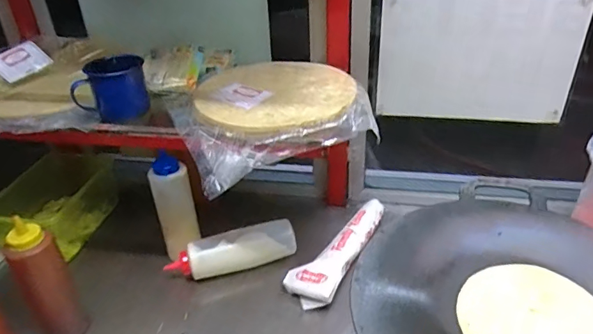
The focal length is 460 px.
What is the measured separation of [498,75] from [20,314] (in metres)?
0.82

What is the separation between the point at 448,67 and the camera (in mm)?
756

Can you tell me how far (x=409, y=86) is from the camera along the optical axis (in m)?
0.79

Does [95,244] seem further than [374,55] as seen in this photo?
Yes

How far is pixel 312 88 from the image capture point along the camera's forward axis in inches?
24.88

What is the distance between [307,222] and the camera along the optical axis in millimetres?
951

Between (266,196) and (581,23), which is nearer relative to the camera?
(581,23)

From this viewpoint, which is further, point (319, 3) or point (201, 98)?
point (319, 3)

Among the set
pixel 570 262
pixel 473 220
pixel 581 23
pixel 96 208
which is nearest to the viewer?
pixel 570 262

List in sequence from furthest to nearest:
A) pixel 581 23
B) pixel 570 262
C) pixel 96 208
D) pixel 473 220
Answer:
pixel 96 208 → pixel 581 23 → pixel 473 220 → pixel 570 262

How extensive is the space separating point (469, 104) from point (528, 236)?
0.921ft

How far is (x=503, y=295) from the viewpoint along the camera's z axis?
508mm

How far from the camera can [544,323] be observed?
0.47m

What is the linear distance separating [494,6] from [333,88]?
0.29 m

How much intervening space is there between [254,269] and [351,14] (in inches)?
17.84

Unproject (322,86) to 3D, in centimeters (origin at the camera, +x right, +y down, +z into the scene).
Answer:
(3.6, -11.1, 63.4)

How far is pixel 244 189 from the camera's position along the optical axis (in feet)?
3.11

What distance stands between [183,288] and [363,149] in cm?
40.9

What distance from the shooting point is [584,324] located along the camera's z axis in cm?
46.9

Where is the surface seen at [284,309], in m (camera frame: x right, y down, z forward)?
(-0.019, 0.219, 0.705)

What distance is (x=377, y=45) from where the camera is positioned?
75.3 cm

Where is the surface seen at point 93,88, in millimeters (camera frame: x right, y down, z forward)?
(-269, -104, 607)

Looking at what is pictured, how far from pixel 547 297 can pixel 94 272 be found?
2.219 ft
